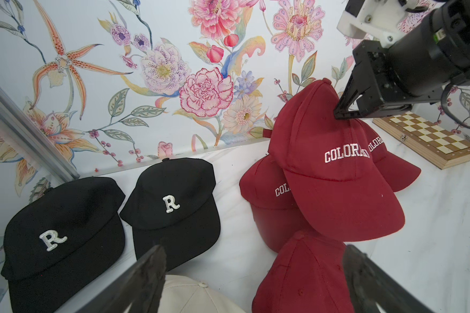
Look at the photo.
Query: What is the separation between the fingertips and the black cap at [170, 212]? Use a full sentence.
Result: From the fingertips, the distance to the black cap at [170, 212] comes to 312 mm.
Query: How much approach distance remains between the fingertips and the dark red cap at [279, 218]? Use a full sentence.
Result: Counting only the direction the gripper points, the dark red cap at [279, 218] is ahead of the jaw tips by 206 mm.
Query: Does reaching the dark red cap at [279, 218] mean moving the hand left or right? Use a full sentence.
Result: Relative to my fingers, the dark red cap at [279, 218] is on my right.
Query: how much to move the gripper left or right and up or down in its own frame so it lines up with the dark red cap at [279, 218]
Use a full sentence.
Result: The alignment correction needed for the dark red cap at [279, 218] in the end effector's frame is 50 mm to the right and 184 mm down.
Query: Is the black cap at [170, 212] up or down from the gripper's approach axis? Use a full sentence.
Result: For pointing at the black cap at [170, 212], the required vertical shift in the gripper's frame is down.
